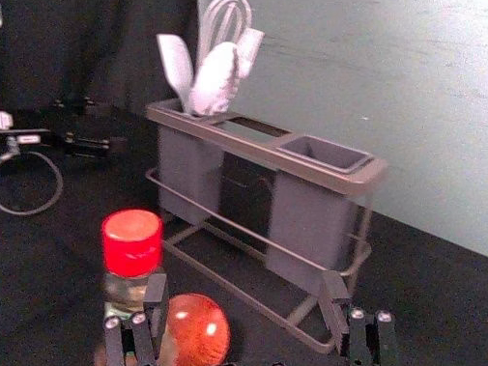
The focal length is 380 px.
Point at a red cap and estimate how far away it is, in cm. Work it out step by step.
Position in the image: (131, 231)
Edges: (132, 210), (132, 276)
Size in the image = 276 - 210 = 66 px
Real size ~ 3.6 cm
Distance = focal length * real size / size in the image = 380 * 3.6 / 66 = 20.7 cm
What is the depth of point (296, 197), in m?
0.310
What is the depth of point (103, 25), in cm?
93.5
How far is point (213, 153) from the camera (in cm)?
39.6
